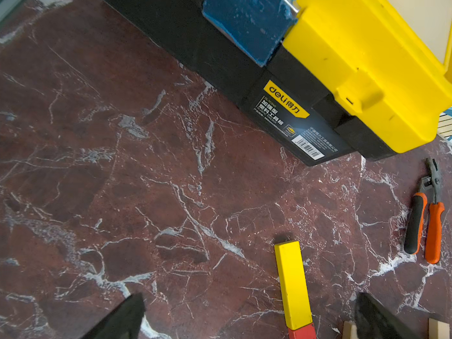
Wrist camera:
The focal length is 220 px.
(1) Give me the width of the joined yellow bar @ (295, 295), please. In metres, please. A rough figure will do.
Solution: 0.03 m wide.
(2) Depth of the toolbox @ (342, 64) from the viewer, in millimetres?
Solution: It's about 157 mm away.
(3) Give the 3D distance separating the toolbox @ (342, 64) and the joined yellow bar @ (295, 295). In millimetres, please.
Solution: It's about 231 mm.
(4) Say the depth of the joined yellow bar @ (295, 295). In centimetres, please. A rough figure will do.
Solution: About 26 cm.
